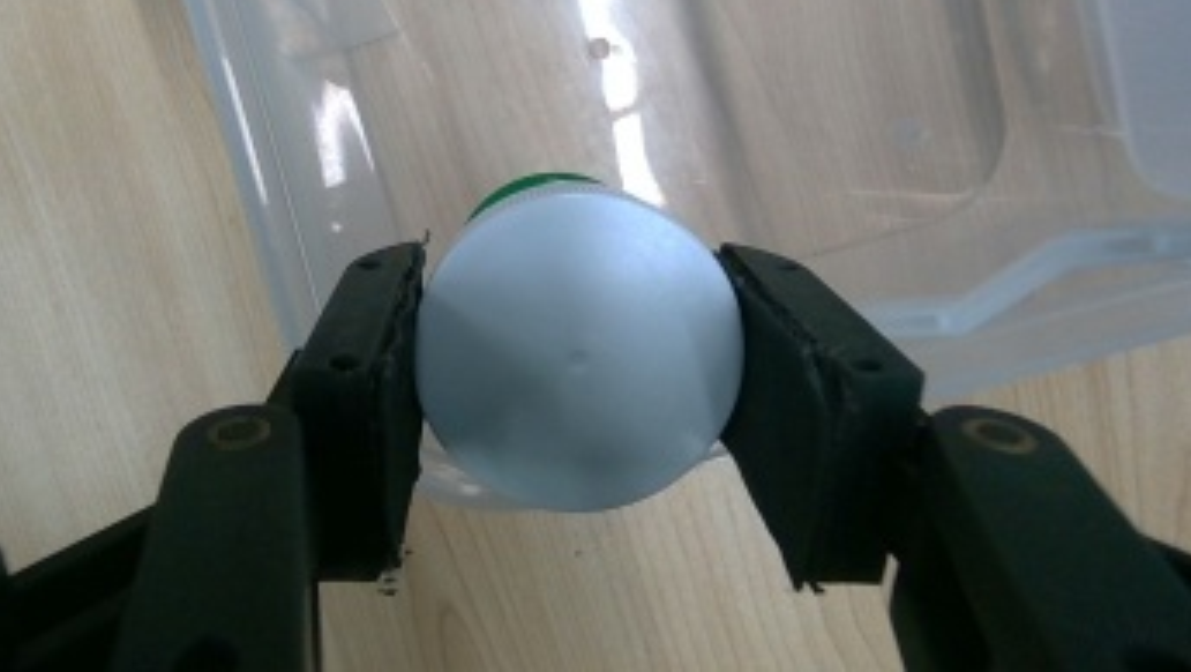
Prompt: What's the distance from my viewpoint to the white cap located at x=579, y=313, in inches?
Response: I'd say 3 inches.

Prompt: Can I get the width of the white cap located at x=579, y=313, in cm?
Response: 4 centimeters, roughly.

